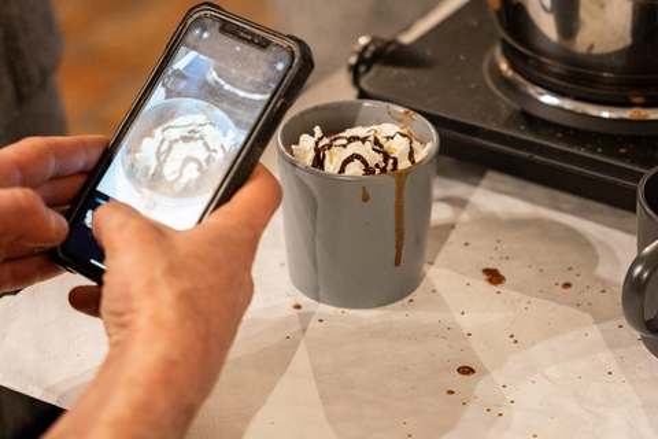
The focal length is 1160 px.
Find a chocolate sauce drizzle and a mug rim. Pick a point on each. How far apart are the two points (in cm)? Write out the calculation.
Chocolate sauce drizzle: at (357, 157), depth ≈ 57.8 cm
Mug rim: at (362, 104), depth ≈ 62.4 cm
Offset in the image plane ≈ 3.1 cm
Depth offset = 62.4 - 57.8 = 4.6 cm
Distance = √(offset in the image plane² + depth offset²) = √(3.1² + 4.6²) = 5.5 cm
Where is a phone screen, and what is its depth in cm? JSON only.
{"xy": [187, 129], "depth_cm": 55.2}
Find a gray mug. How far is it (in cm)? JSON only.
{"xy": [357, 213], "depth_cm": 57.3}
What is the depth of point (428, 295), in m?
0.62
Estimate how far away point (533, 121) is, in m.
0.67
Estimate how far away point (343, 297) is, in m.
0.60
